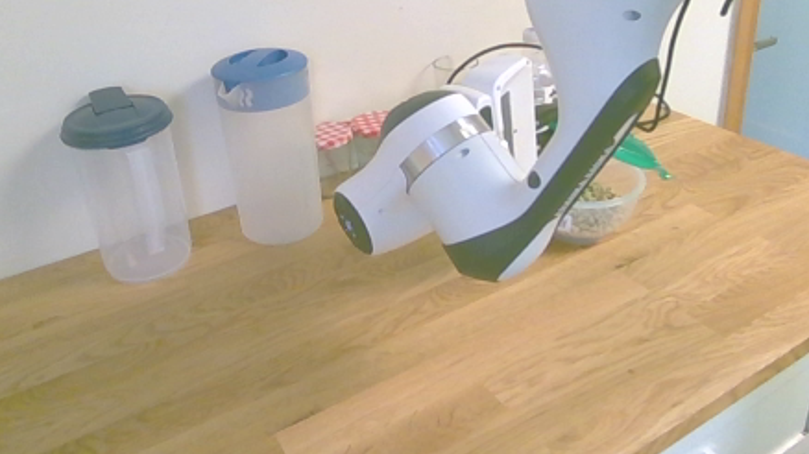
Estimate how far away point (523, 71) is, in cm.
78.7
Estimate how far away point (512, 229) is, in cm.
59.7
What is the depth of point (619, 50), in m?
0.490
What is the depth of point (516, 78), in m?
0.783
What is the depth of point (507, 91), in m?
0.779
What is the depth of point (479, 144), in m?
0.634
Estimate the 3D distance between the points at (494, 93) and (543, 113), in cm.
11.5
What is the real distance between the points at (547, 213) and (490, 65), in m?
0.243
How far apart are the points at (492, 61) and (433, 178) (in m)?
0.206
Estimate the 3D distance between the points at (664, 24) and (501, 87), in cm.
27.9
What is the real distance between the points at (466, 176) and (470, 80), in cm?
17.9
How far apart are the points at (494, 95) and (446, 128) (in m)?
0.138
